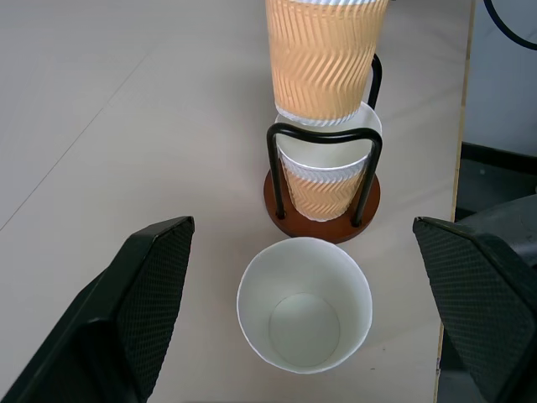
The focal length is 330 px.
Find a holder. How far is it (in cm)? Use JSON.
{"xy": [338, 230], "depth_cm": 27.6}
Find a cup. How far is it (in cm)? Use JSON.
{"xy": [323, 39], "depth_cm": 14.4}
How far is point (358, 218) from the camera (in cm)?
26.7
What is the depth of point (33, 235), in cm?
31.4
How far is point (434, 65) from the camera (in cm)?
37.3
